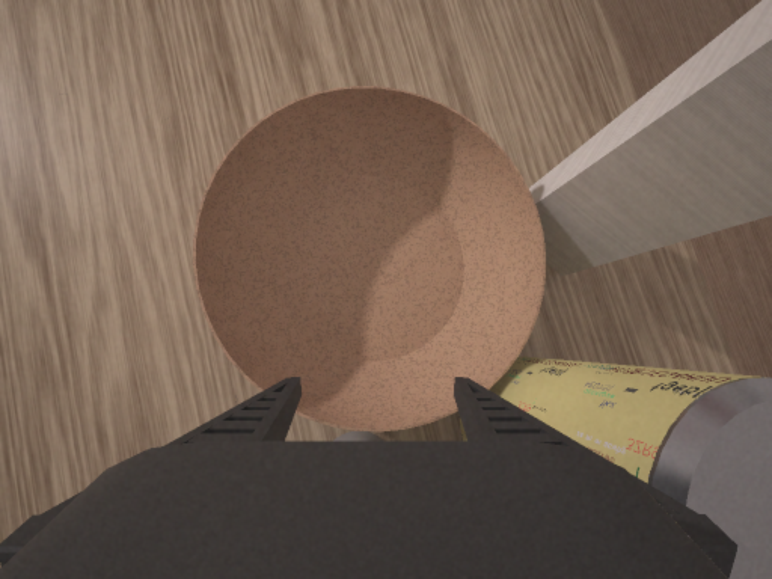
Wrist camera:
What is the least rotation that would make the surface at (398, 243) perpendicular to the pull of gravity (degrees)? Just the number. 0
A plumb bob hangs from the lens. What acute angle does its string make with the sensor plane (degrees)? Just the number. 79
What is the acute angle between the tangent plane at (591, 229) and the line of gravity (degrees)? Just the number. 0
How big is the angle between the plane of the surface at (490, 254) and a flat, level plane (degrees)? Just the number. 40
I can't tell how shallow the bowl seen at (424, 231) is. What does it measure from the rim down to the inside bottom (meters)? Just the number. 0.037
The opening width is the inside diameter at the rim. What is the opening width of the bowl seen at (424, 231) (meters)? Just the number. 0.148
